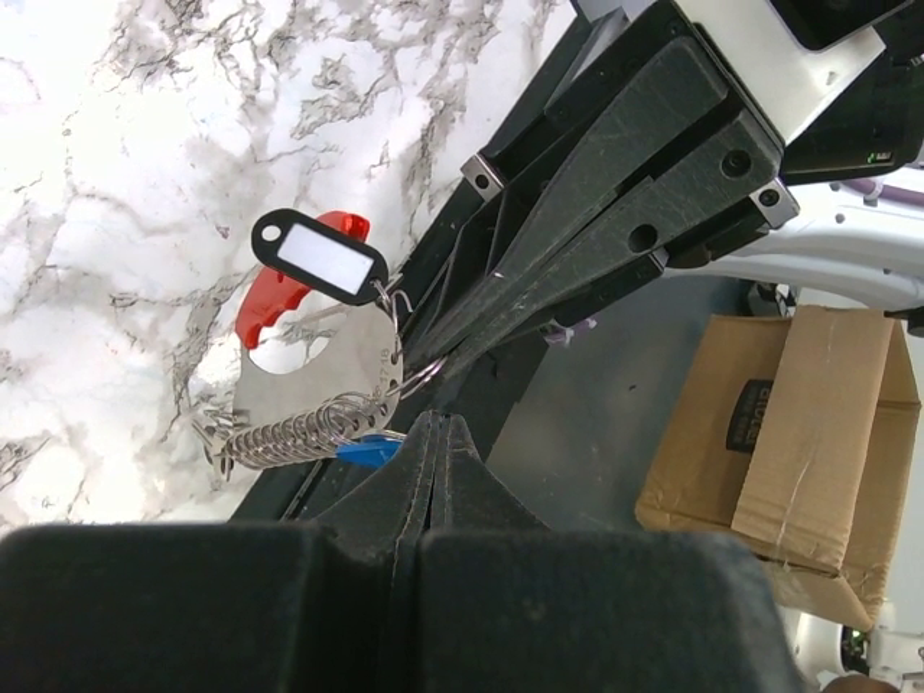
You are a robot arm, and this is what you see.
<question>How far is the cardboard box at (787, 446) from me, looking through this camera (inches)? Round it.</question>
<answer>20 inches</answer>
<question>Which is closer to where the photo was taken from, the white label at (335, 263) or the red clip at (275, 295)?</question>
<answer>The white label</answer>
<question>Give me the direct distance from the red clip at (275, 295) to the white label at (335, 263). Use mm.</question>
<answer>84 millimeters</answer>
